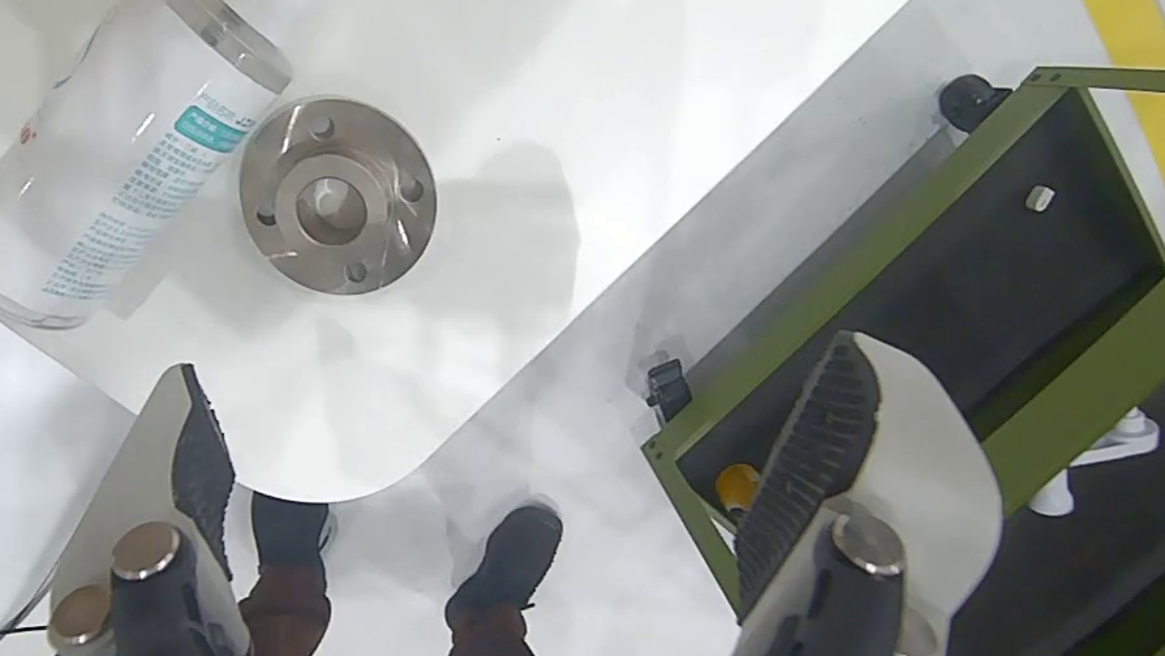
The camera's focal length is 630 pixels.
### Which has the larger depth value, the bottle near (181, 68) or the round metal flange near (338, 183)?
The round metal flange.

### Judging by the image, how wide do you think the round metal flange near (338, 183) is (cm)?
~5.6 centimeters.

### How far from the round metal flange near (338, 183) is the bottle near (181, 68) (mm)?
~47 millimeters.

